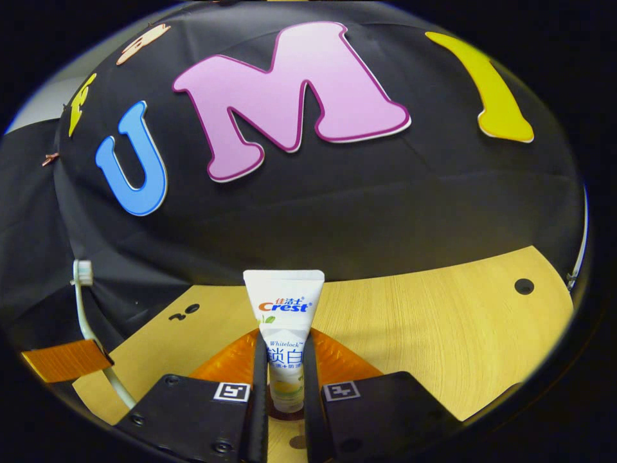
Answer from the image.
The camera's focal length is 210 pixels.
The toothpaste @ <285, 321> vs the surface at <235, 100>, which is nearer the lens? The nearer to the camera, of the toothpaste @ <285, 321> and the surface at <235, 100>, is the toothpaste @ <285, 321>.
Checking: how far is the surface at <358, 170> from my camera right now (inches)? The surface at <358, 170> appears at a camera distance of 12.3 inches.
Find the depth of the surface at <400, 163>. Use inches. The picture puts the surface at <400, 163> at a depth of 11.4 inches.
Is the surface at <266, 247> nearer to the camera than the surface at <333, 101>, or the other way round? Of the surface at <333, 101> and the surface at <266, 247>, the camera is closer to the surface at <333, 101>.
